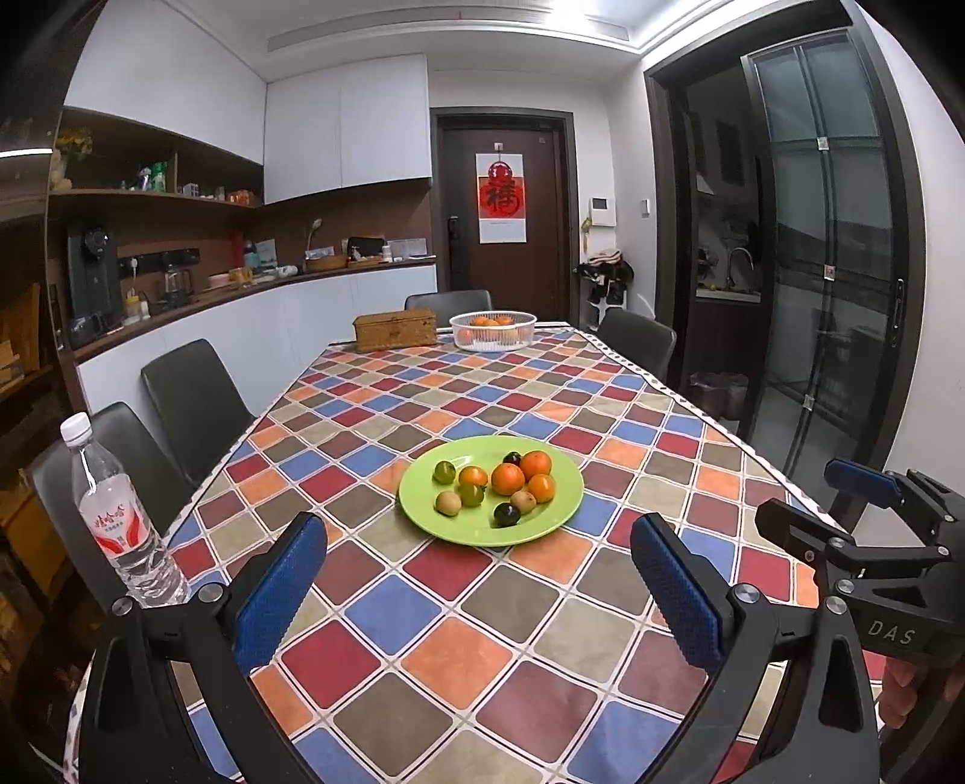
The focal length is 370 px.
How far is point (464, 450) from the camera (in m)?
0.51
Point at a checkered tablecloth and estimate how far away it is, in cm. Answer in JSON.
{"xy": [459, 652], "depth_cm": 25.0}
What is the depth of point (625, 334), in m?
0.95
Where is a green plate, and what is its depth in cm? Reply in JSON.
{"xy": [543, 519], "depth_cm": 37.3}
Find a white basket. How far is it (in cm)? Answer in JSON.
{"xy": [493, 344], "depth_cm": 101.6}
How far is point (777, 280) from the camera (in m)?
1.06
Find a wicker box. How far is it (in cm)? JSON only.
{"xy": [395, 329], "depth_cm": 108.5}
